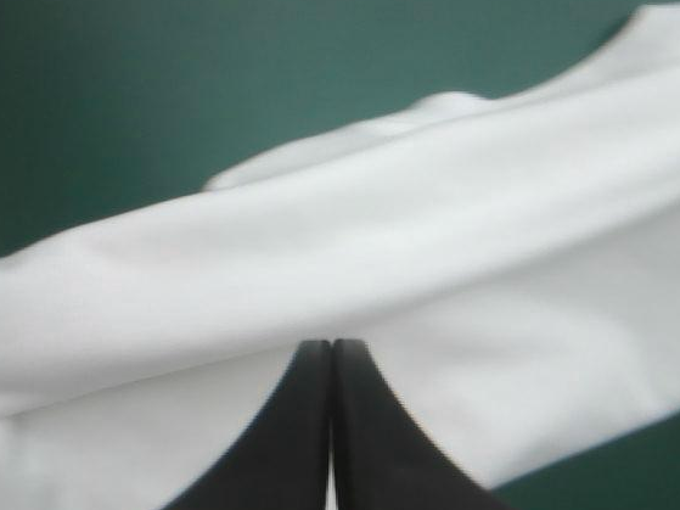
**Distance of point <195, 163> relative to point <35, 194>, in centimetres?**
5.7 centimeters

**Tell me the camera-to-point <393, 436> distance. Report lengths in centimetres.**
8.3 centimeters

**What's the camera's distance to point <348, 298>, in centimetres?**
23.3 centimeters

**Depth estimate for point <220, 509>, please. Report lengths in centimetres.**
6.6 centimeters

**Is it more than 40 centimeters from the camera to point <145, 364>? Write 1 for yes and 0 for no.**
0

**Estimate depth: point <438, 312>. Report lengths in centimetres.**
23.9 centimeters

